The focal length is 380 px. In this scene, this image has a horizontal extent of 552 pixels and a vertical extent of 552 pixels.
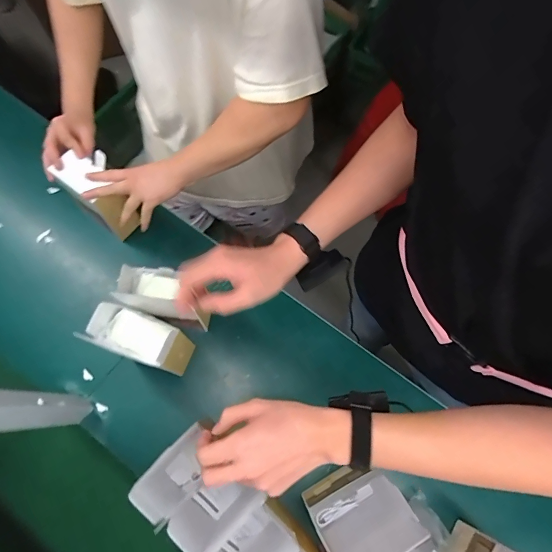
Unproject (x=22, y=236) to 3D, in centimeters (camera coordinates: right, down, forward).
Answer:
(-86.9, -13.6, 128.6)

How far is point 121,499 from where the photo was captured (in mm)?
777

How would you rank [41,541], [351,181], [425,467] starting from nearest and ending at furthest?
1. [425,467]
2. [351,181]
3. [41,541]

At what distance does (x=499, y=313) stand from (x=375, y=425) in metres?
0.17

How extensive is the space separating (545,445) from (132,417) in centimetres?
63.8

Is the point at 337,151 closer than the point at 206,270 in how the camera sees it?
No

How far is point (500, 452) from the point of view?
1.148 ft

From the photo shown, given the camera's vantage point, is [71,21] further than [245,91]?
Yes

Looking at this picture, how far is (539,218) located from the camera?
24.6 cm

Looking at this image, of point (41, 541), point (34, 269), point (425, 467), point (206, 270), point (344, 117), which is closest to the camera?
point (425, 467)

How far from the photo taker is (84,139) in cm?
74.6

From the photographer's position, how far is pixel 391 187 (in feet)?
1.62

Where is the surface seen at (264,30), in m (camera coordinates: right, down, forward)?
(-0.013, -0.294, 0.451)

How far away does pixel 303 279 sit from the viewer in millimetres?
503

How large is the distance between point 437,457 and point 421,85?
42.8 cm

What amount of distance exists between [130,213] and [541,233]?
0.63m

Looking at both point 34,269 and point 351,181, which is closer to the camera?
point 351,181

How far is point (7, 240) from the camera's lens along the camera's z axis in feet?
4.09

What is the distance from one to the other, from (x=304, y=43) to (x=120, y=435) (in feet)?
2.31

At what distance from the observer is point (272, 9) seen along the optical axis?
43.1 centimetres

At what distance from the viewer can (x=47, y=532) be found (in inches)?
27.15

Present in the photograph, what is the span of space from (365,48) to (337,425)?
151.1cm

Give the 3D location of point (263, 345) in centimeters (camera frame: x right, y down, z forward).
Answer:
(-2.4, 13.9, 74.9)
